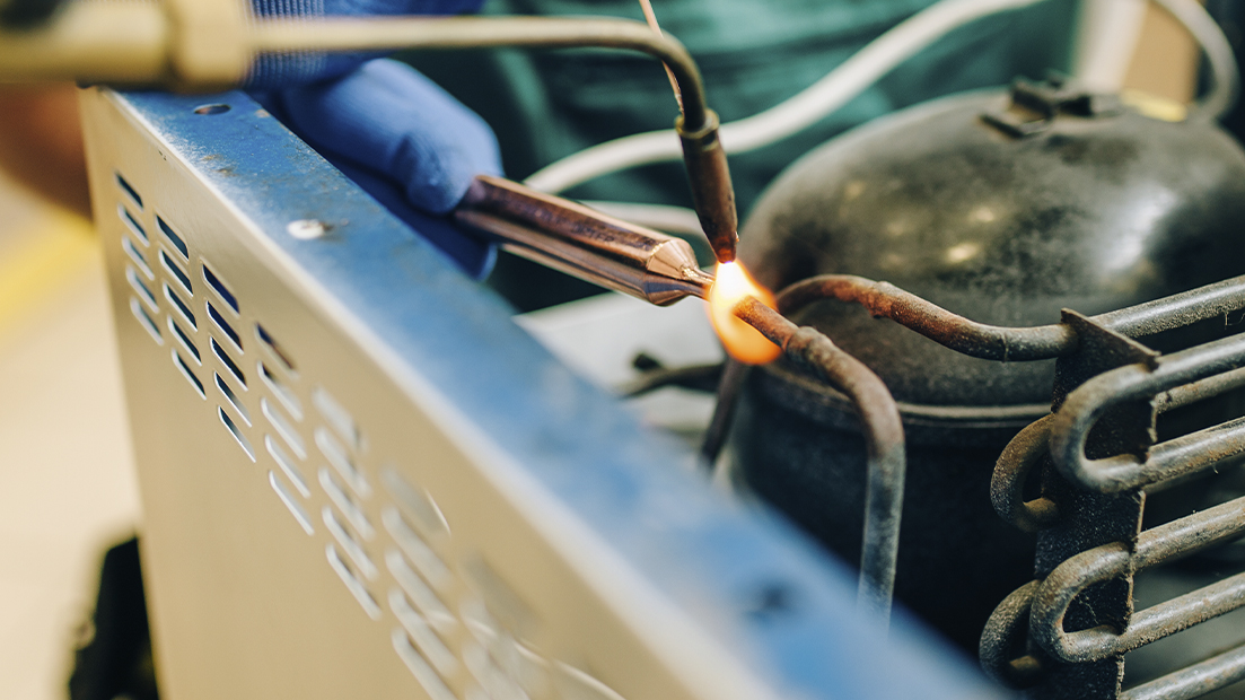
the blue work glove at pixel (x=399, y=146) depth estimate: 44.5 centimeters.
